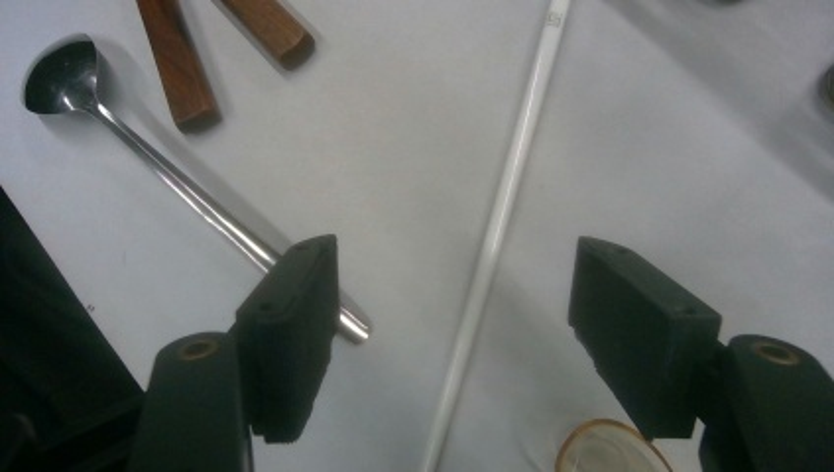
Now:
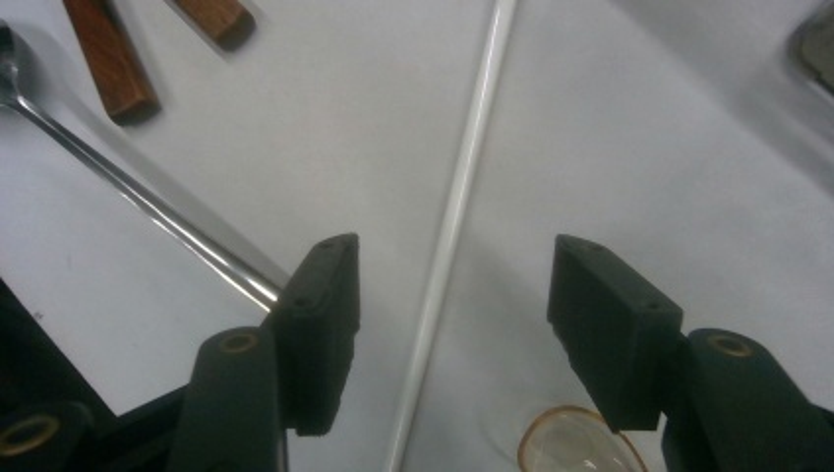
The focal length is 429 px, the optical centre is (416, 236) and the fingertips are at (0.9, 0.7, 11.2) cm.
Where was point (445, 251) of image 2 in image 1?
[487, 264]
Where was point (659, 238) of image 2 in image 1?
[695, 261]
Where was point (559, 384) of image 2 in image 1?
[595, 398]
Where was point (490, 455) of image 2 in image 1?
[525, 469]
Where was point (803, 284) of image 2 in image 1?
out of view
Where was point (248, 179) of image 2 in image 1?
[300, 187]
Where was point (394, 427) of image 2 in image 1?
[428, 434]
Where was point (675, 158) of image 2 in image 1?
[710, 185]
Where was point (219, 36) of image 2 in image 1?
[282, 56]
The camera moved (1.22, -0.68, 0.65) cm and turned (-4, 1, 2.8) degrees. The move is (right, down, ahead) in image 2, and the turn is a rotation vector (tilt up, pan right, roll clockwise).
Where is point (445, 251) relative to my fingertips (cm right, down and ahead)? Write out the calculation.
Same point in image 1: (487, 264)
Lens distortion: small
With the camera's turn undone = (487, 264) rotated by (4, -1, -2.8) degrees = (480, 231)
Parallax in x = 480 − 445 = 35 px
Pixels from centre = 480 − 416 = 64 px
Depth = (focal length × move right − pixels from centre × move ahead) / parallax = (429 × 1.22 − 64 × 0.65) / 35 = (523.38 − 41.6) / 35 = 481.78 / 35 = 13.8 cm
Right of the camera = (x − centre x) × depth / focal length = (445 − 416) × 13.8 / 429 = 0.9 cm
Down from the camera = (y − centre y) × depth / focal length = (251 − 236) × 13.8 / 429 = 0.5 cm
Offset = (right, down, depth) − fingertips = (0.9, 0.5, 13.8) − (0.9, 0.7, 11.2) = (0.0, -0.2, 2.6) cm
Would the fingertips close on that exact spot? no
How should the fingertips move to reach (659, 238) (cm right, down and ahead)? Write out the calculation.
Same point in image 1: (695, 261)
Lens distortion: small
With the camera's turn undone = (695, 261) rotated by (4, -1, -2.8) degrees = (684, 218)
Parallax in x = 684 − 659 = 25 px
Pixels from centre = 684 − 416 = 268 px
Depth = (focal length × move right − pixels from centre × move ahead) / parallax = (429 × 1.22 − 268 × 0.65) / 25 = (523.38 − 174.2) / 25 = 349.18 / 25 = 14.0 cm
Right of the camera = (x − centre x) × depth / focal length = (659 − 416) × 14.0 / 429 = 7.9 cm
Down from the camera = (y − centre y) × depth / focal length = (238 − 236) × 14.0 / 429 = 0.1 cm
Offset = (right, down, depth) − fingertips = (7.9, 0.1, 14.0) − (0.9, 0.7, 11.2) = (7.0, -0.6, 2.8) cm
Would the fingertips close on that exact spot? no
